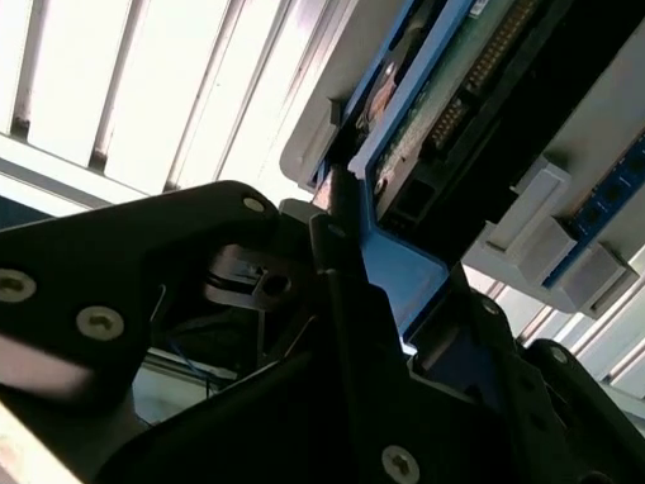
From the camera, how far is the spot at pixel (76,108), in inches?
Roughly 10.2 in
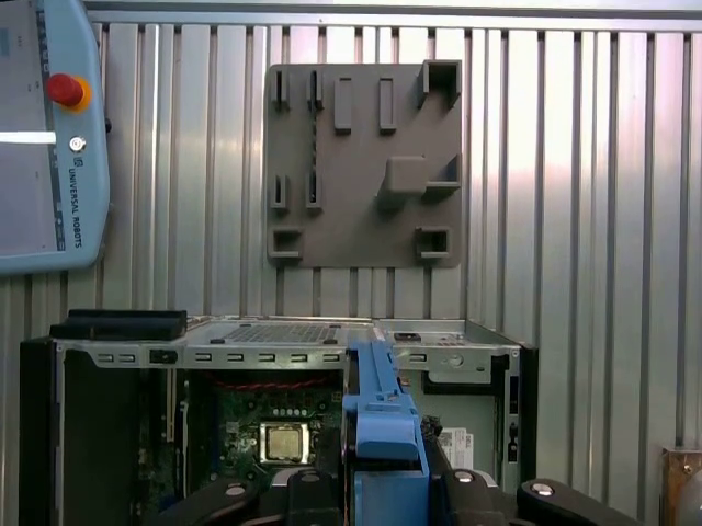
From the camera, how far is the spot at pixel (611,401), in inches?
Roughly 18.4 in
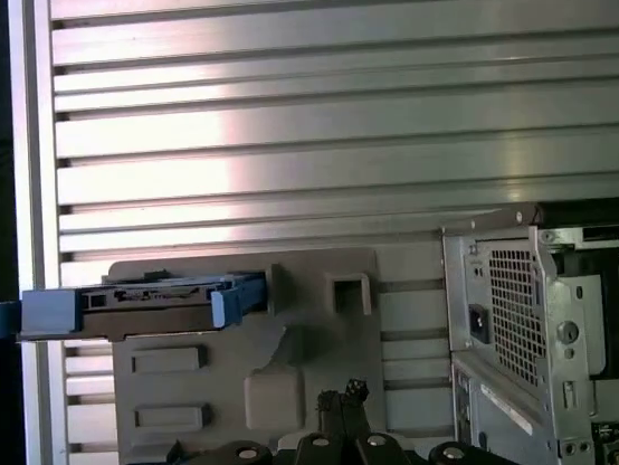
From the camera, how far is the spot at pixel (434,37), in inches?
Roughly 14.3 in
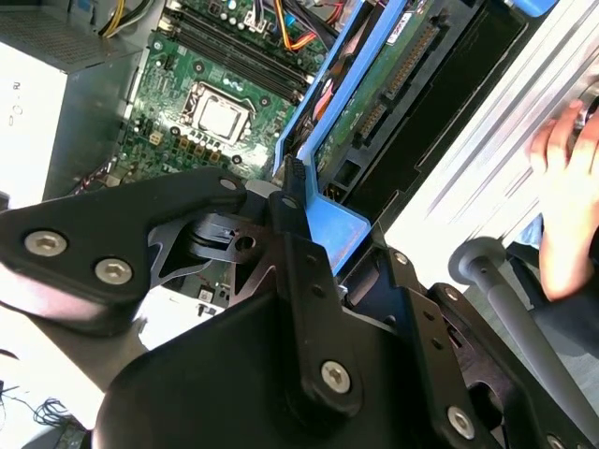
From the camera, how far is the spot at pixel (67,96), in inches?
Roughly 10.3 in
